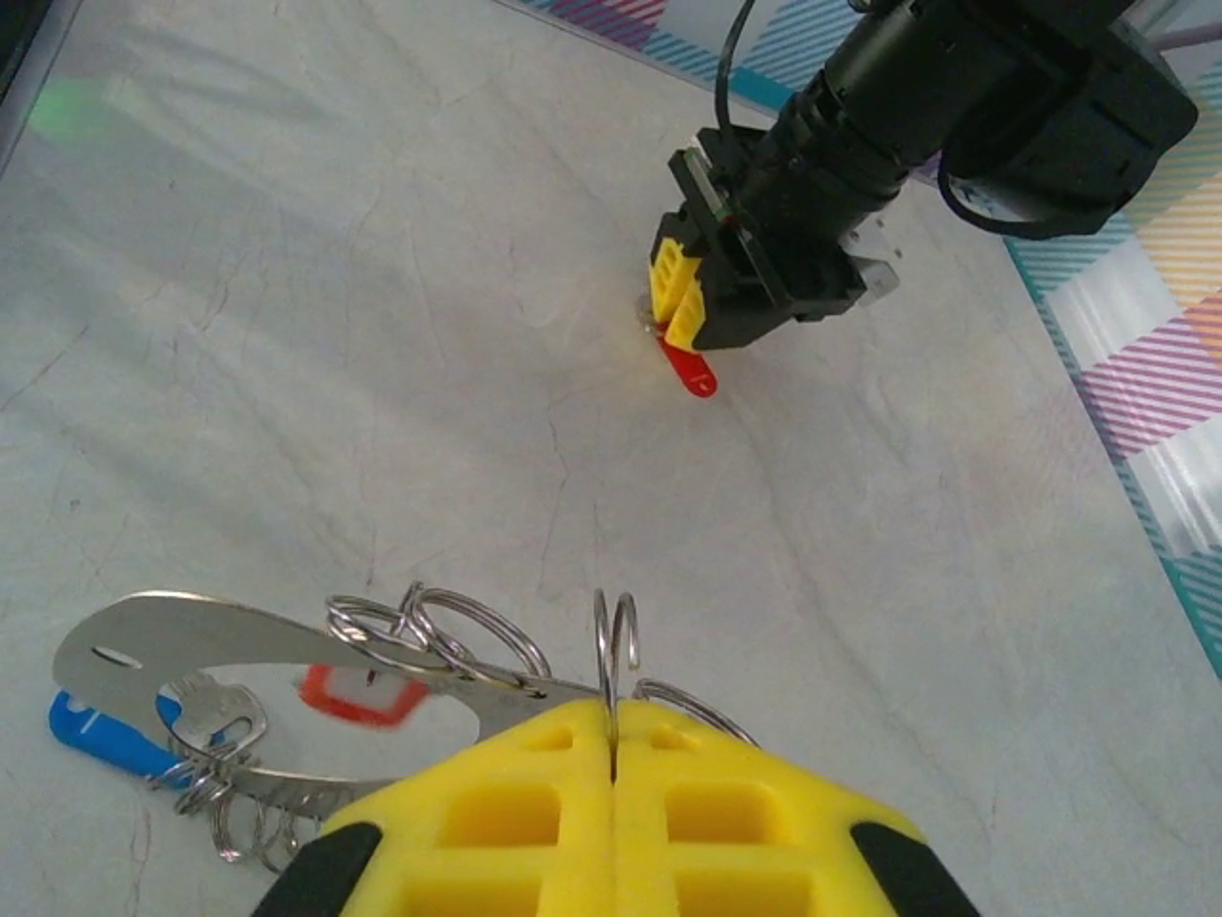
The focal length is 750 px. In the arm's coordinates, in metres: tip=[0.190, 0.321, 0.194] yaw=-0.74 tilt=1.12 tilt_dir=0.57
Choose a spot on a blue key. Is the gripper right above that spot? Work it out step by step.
Blue key: at (86, 732)
Going straight down, the gripper lands at: (332, 874)
Error right in the image ≈ -0.076 m
Error up in the image ≈ 0.031 m
Image right, in the arm's axes = (cos(yaw), sin(yaw)) = (cos(-0.74), sin(-0.74)) = (0.738, -0.674)
Image up, in the arm's axes = (-sin(yaw), cos(yaw)) = (0.674, 0.738)
Move = error right * image right + error up * image up = -0.076 * (0.738, -0.674) + 0.031 * (0.674, 0.738) = (-0.035, 0.074) m
Goal = tip + move = (0.190, 0.321) + (-0.035, 0.074) = (0.155, 0.395) m
Distance to move = sqrt((-0.035)^2 + 0.074^2) = 0.082 m
Lined up (within 0.02 m)? 0.082 >= 0.02, so no
